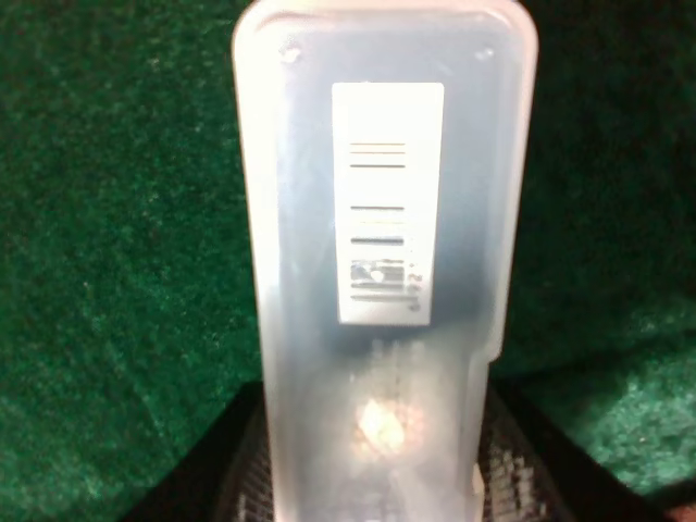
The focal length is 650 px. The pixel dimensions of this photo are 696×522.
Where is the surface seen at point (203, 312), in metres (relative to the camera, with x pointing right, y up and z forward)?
(-0.040, -0.014, 0.187)

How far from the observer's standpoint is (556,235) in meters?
0.152

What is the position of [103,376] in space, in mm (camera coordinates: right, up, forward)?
(-76, -35, 207)

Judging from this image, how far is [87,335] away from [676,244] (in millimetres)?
164

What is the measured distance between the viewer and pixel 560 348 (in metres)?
0.165

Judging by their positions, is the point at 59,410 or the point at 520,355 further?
the point at 59,410

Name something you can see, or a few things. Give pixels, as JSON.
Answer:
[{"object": "bar", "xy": [383, 262]}, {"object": "white barcode label", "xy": [386, 200]}]

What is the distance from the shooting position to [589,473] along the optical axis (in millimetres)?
92

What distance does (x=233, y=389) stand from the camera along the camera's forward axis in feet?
0.646

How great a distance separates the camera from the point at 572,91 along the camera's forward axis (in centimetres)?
13.8

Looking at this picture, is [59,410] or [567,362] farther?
[59,410]

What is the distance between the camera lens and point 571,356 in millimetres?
165

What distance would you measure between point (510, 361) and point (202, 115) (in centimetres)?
9.9

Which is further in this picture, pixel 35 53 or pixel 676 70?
pixel 35 53

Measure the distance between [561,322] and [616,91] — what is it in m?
0.056

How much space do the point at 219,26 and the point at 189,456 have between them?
3.97 inches

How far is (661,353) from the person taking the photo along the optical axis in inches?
6.27

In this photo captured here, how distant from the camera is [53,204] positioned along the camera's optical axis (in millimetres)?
183
